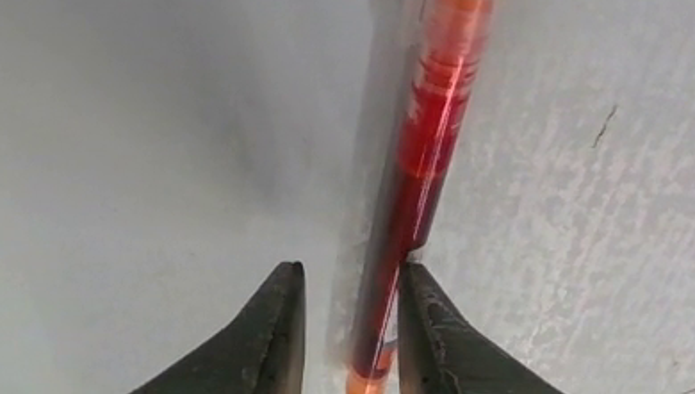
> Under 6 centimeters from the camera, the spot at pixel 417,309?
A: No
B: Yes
A
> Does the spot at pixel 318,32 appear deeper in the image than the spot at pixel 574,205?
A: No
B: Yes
A
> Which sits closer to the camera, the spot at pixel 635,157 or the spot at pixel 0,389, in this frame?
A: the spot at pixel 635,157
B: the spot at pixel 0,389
A
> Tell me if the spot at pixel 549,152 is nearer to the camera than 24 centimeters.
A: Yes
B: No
A
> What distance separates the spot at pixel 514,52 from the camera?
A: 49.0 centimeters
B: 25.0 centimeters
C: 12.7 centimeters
C
